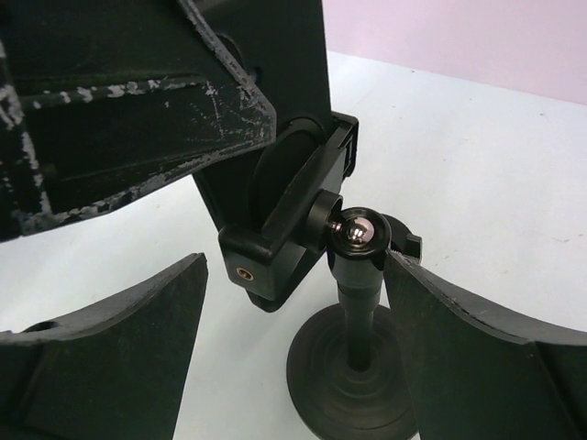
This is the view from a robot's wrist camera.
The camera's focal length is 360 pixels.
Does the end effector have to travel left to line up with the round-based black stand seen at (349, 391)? Nope.
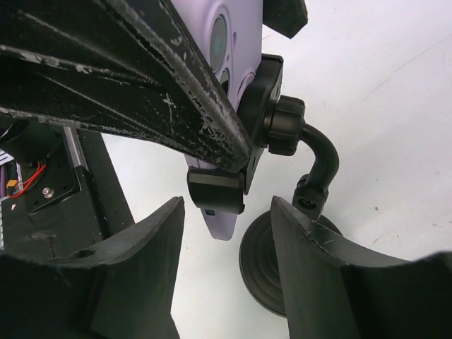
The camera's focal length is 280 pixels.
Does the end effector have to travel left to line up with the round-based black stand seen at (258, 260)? Nope.
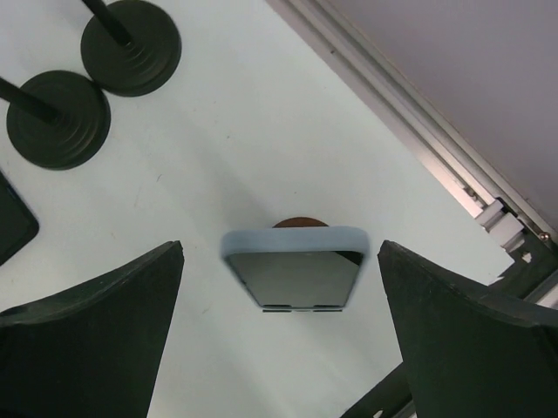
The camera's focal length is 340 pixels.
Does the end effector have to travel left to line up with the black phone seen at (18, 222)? Yep.
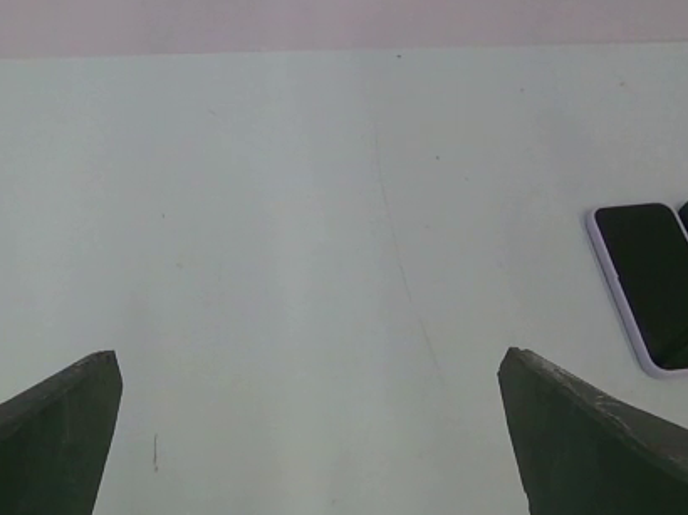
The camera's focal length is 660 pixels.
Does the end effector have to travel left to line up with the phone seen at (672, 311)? Nope.
